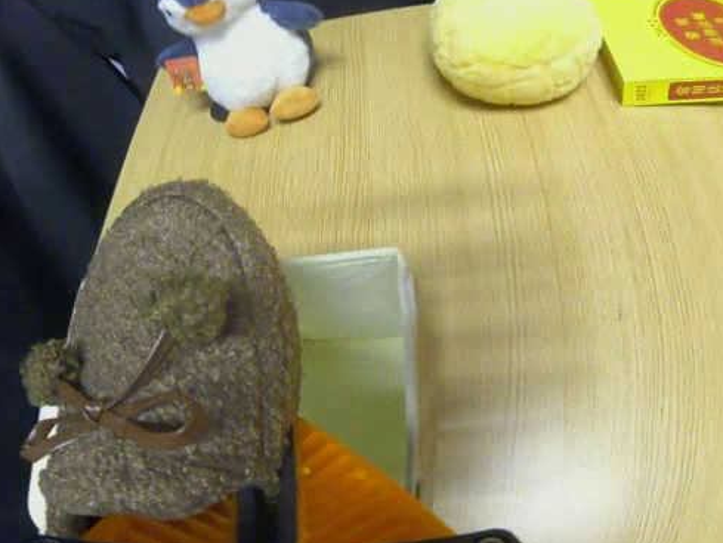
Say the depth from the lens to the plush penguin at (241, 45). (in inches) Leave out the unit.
17.4
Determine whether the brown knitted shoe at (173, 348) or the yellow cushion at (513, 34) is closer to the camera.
brown knitted shoe
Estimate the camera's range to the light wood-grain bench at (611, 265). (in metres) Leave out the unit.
0.374
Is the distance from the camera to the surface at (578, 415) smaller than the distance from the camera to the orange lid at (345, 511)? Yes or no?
No.
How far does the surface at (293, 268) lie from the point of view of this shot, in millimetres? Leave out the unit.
244
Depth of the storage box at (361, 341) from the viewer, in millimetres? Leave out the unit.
382
